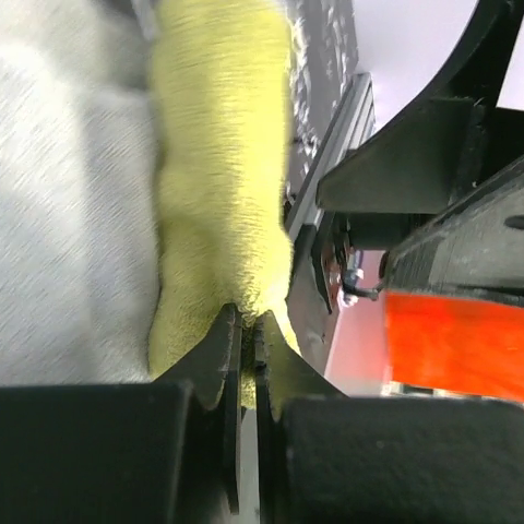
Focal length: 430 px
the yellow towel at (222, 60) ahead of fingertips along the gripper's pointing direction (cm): 4.4
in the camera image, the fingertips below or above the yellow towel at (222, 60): below
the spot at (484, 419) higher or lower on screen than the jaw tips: lower
